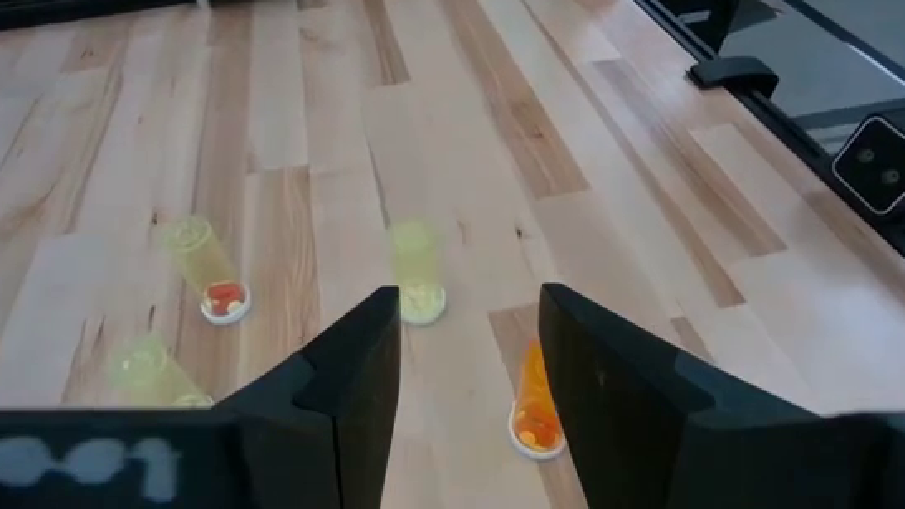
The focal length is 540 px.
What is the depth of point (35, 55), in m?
0.502
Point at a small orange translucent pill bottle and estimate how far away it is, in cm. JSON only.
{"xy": [211, 276], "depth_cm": 27.3}
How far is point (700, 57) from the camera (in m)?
0.437
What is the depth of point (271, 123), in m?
0.409
